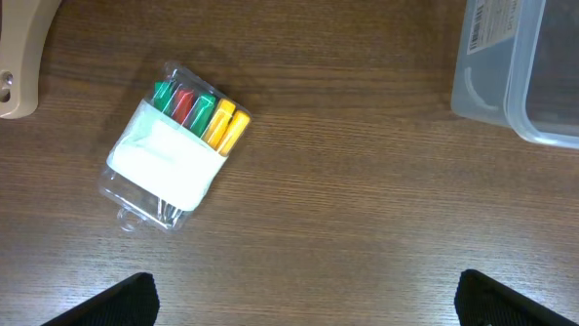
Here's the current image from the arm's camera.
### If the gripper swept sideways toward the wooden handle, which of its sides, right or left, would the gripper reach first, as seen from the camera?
Right

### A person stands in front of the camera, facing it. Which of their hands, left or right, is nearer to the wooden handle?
Right

